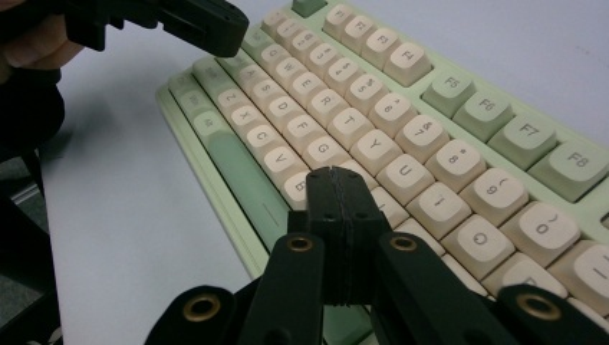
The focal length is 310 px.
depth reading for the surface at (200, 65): 0.203 metres
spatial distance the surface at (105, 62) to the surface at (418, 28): 0.269 metres
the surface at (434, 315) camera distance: 0.047 metres
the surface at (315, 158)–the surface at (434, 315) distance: 0.103 metres
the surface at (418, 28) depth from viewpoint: 0.227 metres
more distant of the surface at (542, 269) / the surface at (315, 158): the surface at (315, 158)
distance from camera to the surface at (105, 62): 0.281 metres
